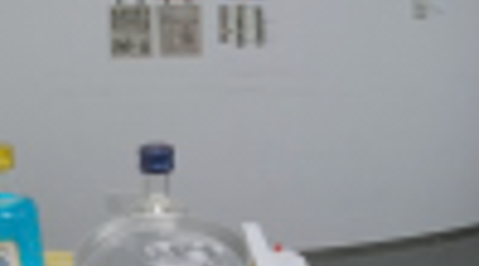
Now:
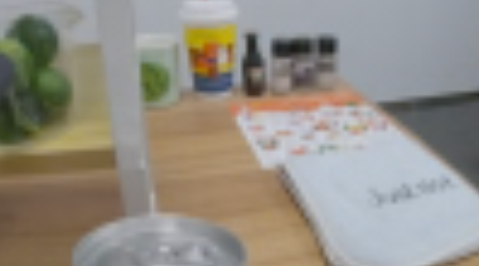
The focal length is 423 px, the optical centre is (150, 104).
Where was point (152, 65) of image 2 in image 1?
out of view
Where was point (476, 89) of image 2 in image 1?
out of view
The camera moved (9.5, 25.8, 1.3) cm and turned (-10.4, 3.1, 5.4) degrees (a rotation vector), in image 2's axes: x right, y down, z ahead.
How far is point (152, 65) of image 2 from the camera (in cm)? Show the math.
Same point in image 1: out of view, so can't triangulate
Depth by eye ≈ 60.6 cm
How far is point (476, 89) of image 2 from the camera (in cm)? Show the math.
Same point in image 1: out of view, so can't triangulate
Depth by eye ≈ 217.6 cm
